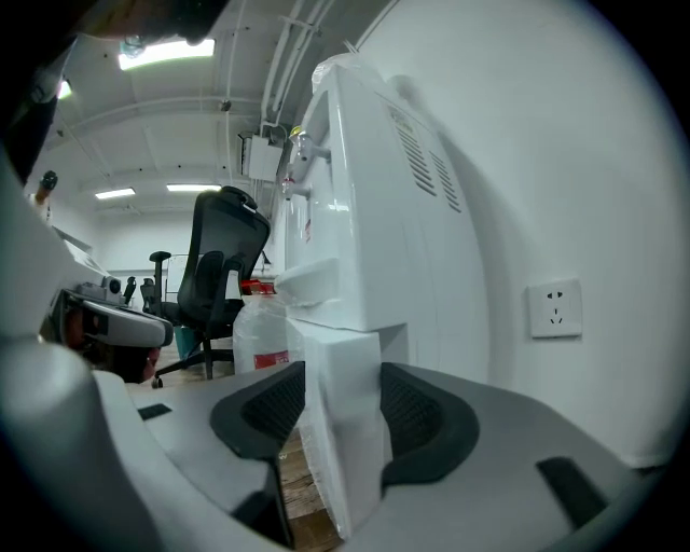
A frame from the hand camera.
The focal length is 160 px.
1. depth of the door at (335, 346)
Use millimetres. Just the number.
89
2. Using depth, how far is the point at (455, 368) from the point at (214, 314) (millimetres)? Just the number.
884
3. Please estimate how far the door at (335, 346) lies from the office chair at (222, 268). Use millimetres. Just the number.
898
